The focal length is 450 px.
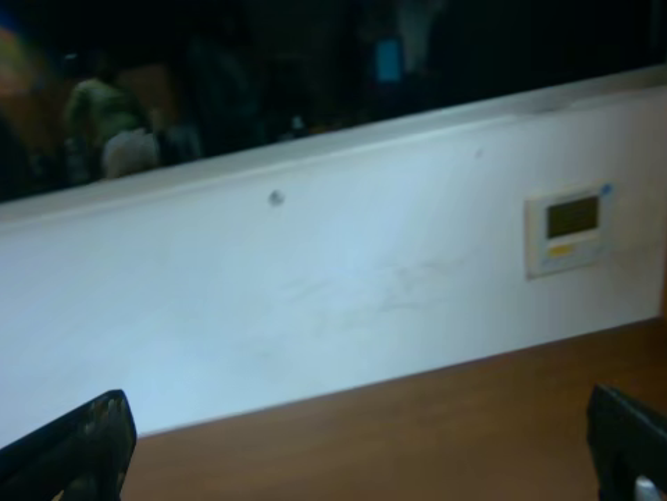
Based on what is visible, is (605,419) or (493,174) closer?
(605,419)

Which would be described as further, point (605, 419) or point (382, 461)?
point (382, 461)

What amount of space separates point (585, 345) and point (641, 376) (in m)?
0.092

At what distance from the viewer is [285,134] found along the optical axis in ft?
2.030

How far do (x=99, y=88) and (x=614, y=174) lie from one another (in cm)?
70.5

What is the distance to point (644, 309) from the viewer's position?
2.364 feet

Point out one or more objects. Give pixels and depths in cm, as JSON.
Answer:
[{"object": "small wall panel", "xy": [570, 228], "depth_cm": 64.6}]

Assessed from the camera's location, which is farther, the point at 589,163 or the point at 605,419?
the point at 589,163

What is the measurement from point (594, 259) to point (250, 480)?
589mm

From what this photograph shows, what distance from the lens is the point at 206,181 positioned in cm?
59.3

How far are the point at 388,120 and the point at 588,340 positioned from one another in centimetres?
48.2

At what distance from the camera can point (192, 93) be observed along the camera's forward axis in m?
0.591

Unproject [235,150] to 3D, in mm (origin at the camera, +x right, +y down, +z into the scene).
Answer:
(-134, -136, 623)

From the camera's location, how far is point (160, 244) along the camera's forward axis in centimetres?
61.8

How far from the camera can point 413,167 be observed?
1.978 feet

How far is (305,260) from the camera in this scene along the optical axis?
2.110 feet

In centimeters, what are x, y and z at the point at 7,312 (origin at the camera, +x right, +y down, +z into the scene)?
(-45.2, 8.6, 63.6)

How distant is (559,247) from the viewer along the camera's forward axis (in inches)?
25.83
